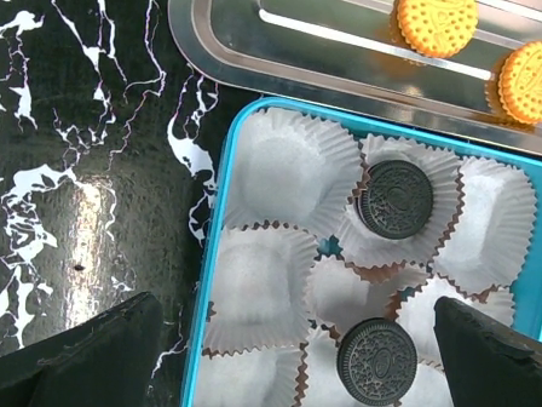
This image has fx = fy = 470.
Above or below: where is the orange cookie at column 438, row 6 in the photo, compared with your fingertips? Above.
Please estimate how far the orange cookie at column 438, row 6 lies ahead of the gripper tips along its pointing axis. About 19.6 cm.
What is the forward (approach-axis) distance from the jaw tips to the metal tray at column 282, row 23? About 18.1 cm.
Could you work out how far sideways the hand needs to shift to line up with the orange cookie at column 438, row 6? 7.6 cm right.
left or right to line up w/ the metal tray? Left.
